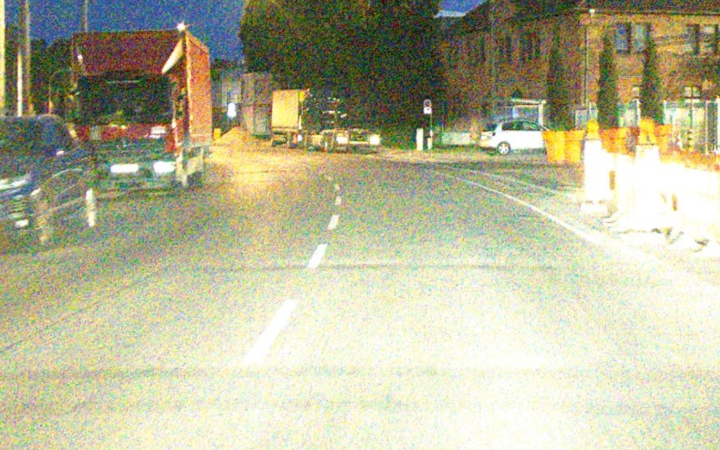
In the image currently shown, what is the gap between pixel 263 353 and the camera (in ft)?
31.1

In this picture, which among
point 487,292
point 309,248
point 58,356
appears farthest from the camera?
point 309,248

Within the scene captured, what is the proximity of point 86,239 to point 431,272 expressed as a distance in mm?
7704

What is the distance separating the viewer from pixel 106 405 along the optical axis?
7.94 m

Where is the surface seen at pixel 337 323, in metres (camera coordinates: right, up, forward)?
(-0.17, -0.74, 11.08)

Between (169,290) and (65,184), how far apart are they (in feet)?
23.4

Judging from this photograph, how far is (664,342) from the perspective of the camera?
975 cm

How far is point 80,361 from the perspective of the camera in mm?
9482

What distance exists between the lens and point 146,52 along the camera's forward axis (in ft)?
102

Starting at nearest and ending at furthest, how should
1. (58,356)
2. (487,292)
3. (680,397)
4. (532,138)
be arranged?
(680,397)
(58,356)
(487,292)
(532,138)

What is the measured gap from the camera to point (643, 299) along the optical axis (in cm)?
1217

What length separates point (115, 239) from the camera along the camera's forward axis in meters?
20.5

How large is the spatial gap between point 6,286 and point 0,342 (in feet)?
14.2

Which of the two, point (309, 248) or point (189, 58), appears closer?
point (309, 248)

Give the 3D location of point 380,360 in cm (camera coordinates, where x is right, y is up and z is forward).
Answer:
(14, -85, 926)

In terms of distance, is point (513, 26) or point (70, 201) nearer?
point (70, 201)

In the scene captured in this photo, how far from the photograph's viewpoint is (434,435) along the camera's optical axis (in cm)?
699

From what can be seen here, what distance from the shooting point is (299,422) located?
7.33 metres

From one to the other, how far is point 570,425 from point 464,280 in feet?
21.5

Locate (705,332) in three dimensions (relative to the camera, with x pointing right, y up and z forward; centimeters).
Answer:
(259, -78, 1031)

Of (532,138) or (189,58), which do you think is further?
(532,138)

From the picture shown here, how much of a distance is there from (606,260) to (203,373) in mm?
8140

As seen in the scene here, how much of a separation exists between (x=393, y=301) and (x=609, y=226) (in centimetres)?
969
